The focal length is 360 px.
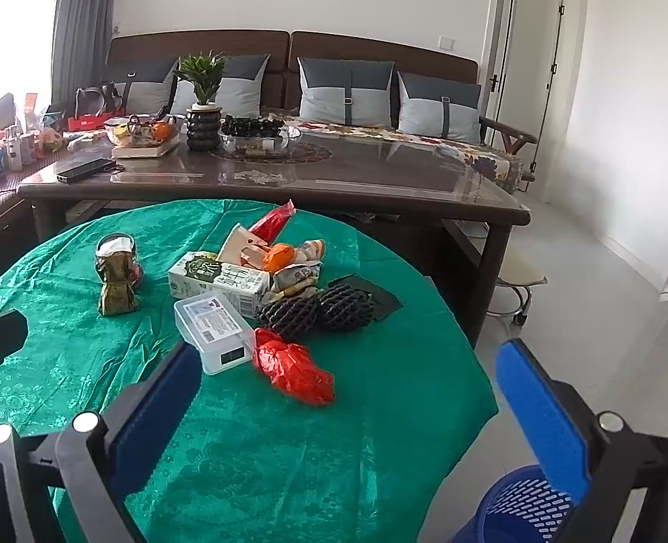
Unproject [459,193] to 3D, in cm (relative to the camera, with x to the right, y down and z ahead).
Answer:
(31.0, -18.9, 82.4)

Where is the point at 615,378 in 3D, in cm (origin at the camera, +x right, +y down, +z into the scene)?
(99.9, 40.5, 94.3)

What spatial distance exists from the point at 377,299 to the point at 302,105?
6.045 ft

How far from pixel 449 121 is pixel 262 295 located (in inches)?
78.51

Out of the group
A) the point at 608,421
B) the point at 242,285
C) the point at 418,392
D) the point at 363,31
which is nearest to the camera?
the point at 608,421

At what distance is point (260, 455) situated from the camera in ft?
0.837

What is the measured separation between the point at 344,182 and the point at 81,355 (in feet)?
2.087

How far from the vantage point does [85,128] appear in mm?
1505

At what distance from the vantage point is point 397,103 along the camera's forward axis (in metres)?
2.029

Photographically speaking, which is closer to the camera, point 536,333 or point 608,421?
point 608,421

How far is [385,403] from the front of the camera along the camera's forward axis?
0.319m

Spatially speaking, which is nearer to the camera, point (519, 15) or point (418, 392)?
point (418, 392)

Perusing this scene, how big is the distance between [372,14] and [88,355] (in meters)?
2.406

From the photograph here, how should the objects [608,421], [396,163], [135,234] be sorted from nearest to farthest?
1. [608,421]
2. [135,234]
3. [396,163]

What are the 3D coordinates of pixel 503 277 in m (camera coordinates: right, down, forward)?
(0.530, 0.024, 1.027)

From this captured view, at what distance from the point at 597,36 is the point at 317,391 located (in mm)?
3173

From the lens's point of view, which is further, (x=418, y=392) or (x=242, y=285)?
(x=242, y=285)

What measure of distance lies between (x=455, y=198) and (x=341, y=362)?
566 millimetres

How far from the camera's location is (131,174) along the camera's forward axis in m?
0.716

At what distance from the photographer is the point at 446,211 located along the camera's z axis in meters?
0.758

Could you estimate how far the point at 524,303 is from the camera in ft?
3.816

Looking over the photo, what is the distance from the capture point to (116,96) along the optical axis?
159.5 cm

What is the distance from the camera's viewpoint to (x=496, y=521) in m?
0.517
